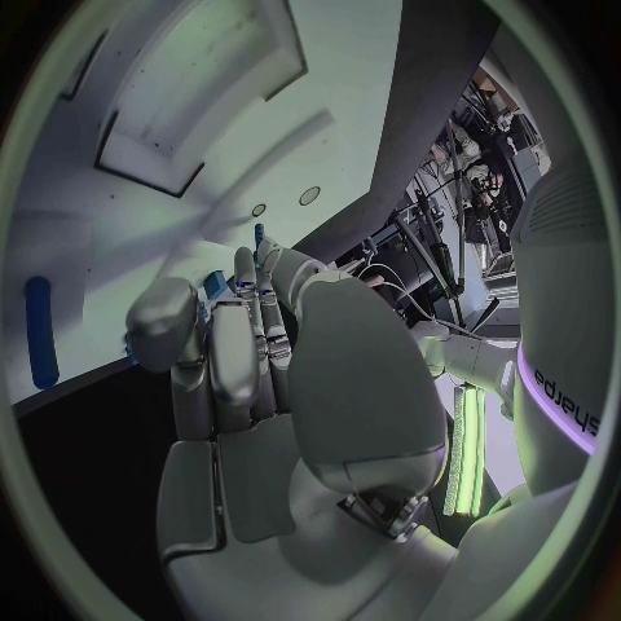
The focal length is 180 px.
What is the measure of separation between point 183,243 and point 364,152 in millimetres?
177

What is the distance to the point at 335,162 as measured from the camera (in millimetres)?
135

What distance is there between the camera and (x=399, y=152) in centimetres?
16.8

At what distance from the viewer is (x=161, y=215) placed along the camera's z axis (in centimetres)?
7.6

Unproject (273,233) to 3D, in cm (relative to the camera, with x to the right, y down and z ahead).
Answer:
(-3.5, -6.8, 18.3)

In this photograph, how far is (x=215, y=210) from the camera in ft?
0.344

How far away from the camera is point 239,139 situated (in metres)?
0.071

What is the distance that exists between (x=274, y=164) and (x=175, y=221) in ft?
0.238

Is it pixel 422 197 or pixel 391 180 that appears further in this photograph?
pixel 422 197

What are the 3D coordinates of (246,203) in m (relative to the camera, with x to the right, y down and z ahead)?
(-0.044, -0.063, 0.116)

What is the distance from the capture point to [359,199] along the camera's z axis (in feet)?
0.831

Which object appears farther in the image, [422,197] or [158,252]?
[422,197]

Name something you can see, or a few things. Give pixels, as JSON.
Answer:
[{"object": "board", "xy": [128, 220]}, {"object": "long blue peg", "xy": [42, 330]}]

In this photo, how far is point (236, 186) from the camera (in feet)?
0.327

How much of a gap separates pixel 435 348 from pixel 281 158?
0.486 m

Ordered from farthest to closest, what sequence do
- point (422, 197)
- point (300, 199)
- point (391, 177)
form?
point (422, 197)
point (391, 177)
point (300, 199)

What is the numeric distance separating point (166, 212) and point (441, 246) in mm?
785

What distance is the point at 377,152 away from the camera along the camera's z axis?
15.0cm
